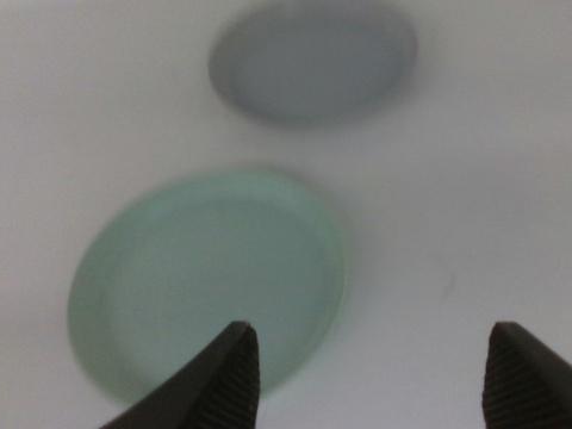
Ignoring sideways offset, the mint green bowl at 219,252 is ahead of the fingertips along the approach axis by 25 cm.
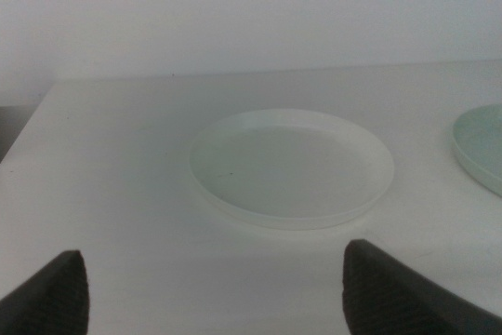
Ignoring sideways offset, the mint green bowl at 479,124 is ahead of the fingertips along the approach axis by 33 cm.
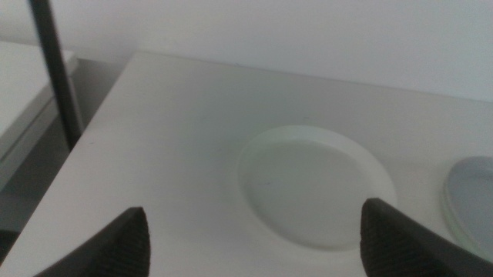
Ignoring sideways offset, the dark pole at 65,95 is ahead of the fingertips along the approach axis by 32 cm.
